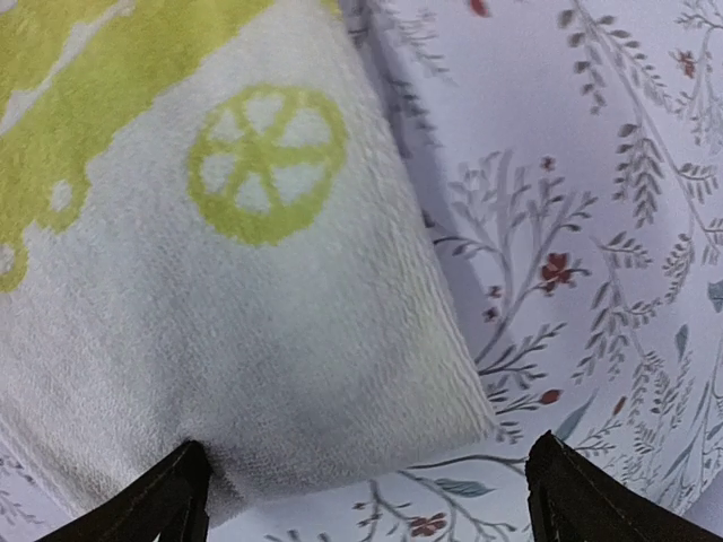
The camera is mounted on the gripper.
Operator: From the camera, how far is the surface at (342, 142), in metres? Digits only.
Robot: 0.079
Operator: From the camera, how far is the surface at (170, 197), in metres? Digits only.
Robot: 0.075
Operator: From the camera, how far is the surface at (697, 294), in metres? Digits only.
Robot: 0.135
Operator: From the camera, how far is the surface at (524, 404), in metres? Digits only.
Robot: 0.119
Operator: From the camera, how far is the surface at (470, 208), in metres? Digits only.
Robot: 0.096
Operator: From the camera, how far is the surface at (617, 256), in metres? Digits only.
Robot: 0.114
